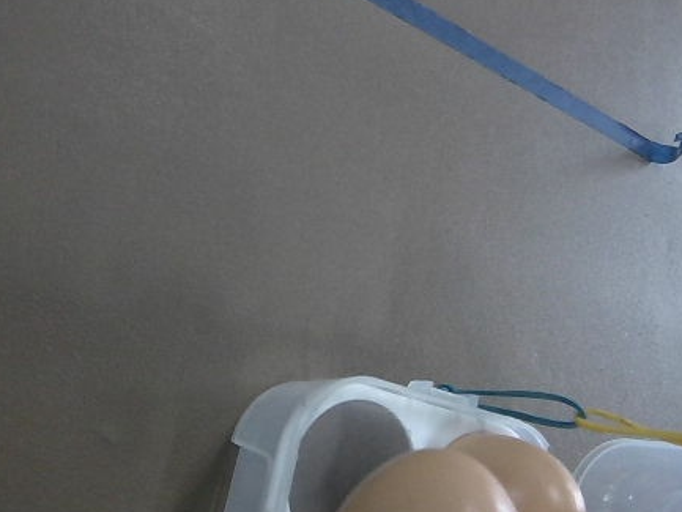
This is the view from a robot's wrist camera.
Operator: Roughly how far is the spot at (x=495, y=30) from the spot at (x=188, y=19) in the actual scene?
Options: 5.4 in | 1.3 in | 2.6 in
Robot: 5.4 in
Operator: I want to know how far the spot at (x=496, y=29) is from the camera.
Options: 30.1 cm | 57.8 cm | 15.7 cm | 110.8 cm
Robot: 30.1 cm
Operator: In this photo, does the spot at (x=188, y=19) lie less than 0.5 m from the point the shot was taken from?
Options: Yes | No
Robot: Yes
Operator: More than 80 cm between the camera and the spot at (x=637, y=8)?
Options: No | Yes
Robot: No
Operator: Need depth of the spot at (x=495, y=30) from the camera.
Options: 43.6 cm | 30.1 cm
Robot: 30.1 cm
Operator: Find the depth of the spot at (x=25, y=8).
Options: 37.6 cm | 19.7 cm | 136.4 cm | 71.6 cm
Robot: 19.7 cm
